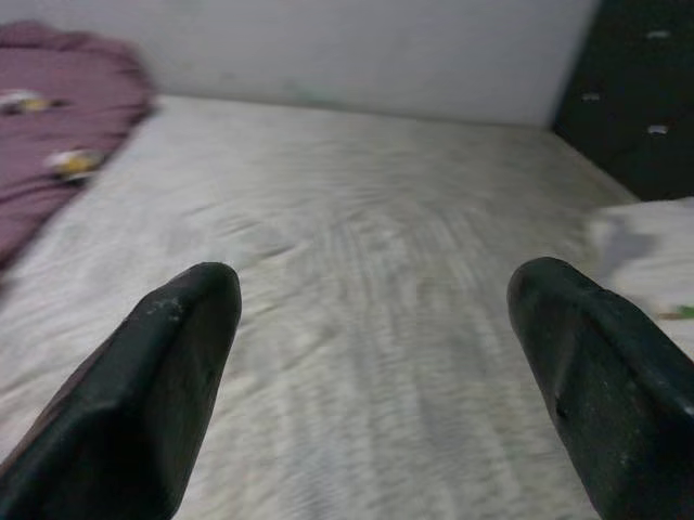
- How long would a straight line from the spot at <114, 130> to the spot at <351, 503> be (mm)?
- The Euclidean distance from the spot at <114, 130> to the spot at <351, 503> measures 883 millimeters.
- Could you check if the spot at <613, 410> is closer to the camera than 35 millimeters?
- no
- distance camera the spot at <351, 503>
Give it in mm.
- The spot at <351, 503> lies at roughly 410 millimeters from the camera.
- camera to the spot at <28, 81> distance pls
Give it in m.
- Seen from the camera, the spot at <28, 81> lies at a depth of 0.969 meters.
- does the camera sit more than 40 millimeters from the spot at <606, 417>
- yes
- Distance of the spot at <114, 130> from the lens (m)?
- The spot at <114, 130> sits 0.931 meters from the camera.
